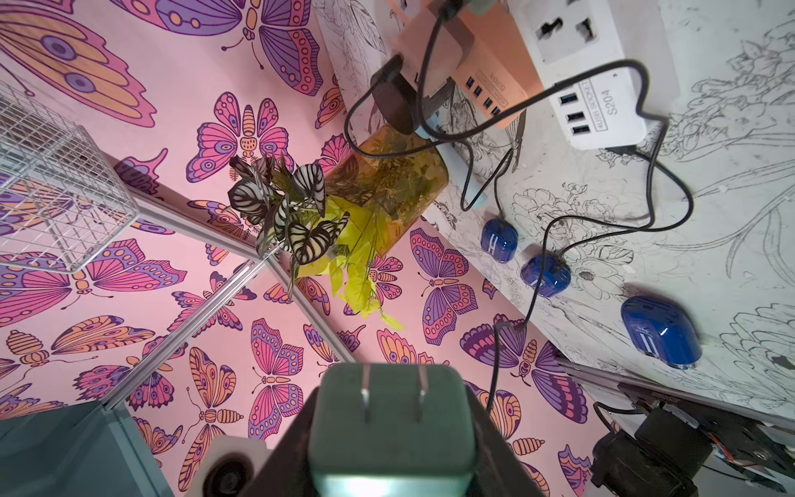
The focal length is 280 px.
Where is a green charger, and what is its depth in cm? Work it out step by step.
Position in the image: (393, 432)
Opposite edges: (311, 430), (473, 430)
Apparent size = 473 - 311 = 162 px
Actual size ~ 3.9 cm
Depth = focal length * actual size / apparent size = 280 * 3.9 / 162 = 6.7 cm
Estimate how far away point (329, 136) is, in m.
0.705
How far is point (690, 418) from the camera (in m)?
0.371
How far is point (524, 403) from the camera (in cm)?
69.7
